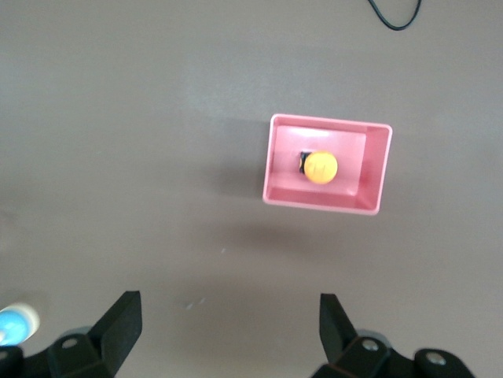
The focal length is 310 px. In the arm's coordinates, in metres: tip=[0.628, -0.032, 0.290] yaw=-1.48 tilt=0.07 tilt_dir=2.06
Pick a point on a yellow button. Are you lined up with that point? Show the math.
Yellow button: pixel (321, 166)
Spot straight below the gripper: (256, 202)
Offset right in the picture ≈ 0.080 m
Offset up in the picture ≈ 0.058 m
Picture right, in the arm's axes = (cos(yaw), sin(yaw)) = (cos(-1.48), sin(-1.48)) = (0.091, -0.996)
Picture up, in the arm's axes = (-sin(yaw), cos(yaw)) = (0.996, 0.091)
Move = offset right × picture right + offset up × picture up = 0.080 × (0.091, -0.996) + 0.058 × (0.996, 0.091) = (0.065, -0.074) m
Target = tip + move = (0.628, -0.032) + (0.065, -0.074) = (0.693, -0.106) m
Length of the move = √(0.065² + (-0.074)²) = 0.098 m
Lined up (within 0.02 m)? 0.098 ≥ 0.02, so no
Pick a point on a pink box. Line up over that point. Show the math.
Pink box: pixel (379, 169)
Spot straight below the gripper: (256, 202)
Offset right in the picture ≈ 0.154 m
Offset up in the picture ≈ 0.052 m
Picture right, in the arm's axes = (cos(yaw), sin(yaw)) = (cos(-1.48), sin(-1.48)) = (0.091, -0.996)
Picture up, in the arm's axes = (-sin(yaw), cos(yaw)) = (0.996, 0.091)
Move = offset right × picture right + offset up × picture up = 0.154 × (0.091, -0.996) + 0.052 × (0.996, 0.091) = (0.066, -0.149) m
Target = tip + move = (0.628, -0.032) + (0.066, -0.149) = (0.694, -0.181) m
Length of the move = √(0.066² + (-0.149)²) = 0.163 m
Lined up before moving (within 0.02 m)? 0.163 ≥ 0.02, so no
